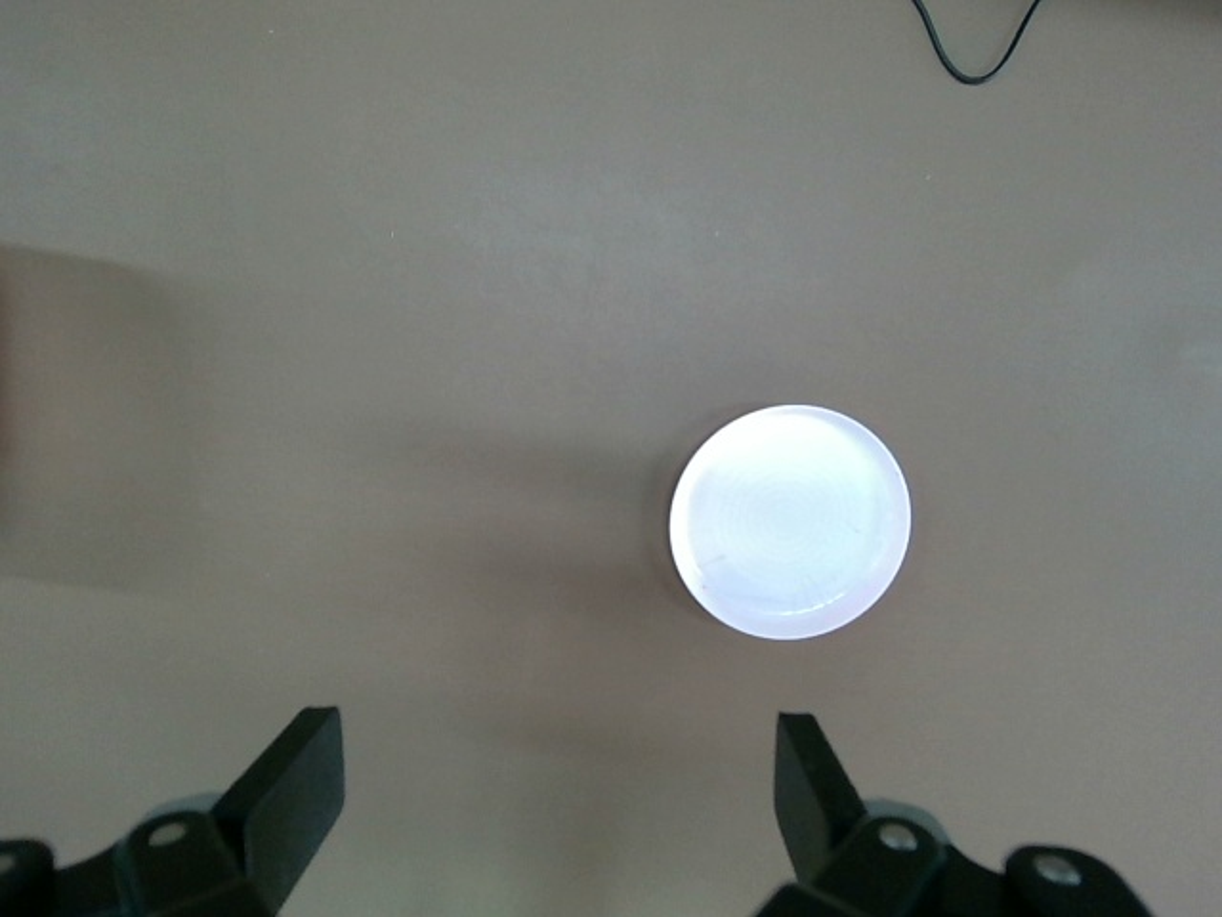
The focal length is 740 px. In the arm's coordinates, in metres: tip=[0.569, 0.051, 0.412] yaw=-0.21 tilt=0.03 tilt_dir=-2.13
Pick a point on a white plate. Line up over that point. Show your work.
White plate: at (791, 511)
Where the gripper would land: (601, 463)
Gap right in the image: about 0.148 m
Gap up in the image: about -0.039 m
Image right, in the arm's axes = (cos(yaw), sin(yaw)) = (cos(-0.21), sin(-0.21)) = (0.978, -0.208)
Image up, in the arm's axes = (-sin(yaw), cos(yaw)) = (0.208, 0.978)
Move = gap right * image right + gap up * image up = 0.148 * (0.978, -0.208) + (-0.039) * (0.208, 0.978) = (0.137, -0.069) m
Target = tip + move = (0.569, 0.051) + (0.137, -0.069) = (0.706, -0.018) m
Length of the move = sqrt(0.137^2 + (-0.069)^2) = 0.153 m
Lined up before the move (within 0.02 m)? 0.153 >= 0.02, so no
